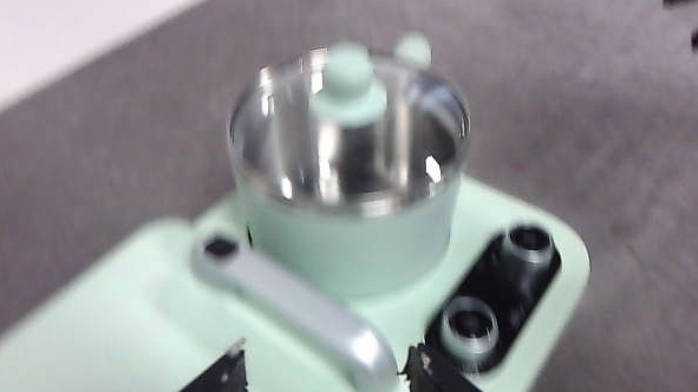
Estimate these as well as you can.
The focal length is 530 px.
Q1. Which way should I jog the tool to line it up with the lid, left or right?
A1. To bring the tool in line with the lid, nudge it right.

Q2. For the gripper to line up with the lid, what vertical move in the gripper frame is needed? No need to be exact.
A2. In tool coordinates, the vertical delta from the gripper's pointing axis to the lid is 29 millimetres up.

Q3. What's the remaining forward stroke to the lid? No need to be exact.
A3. Along the tool axis, the lid sits beyond the tool tip by 231 millimetres.

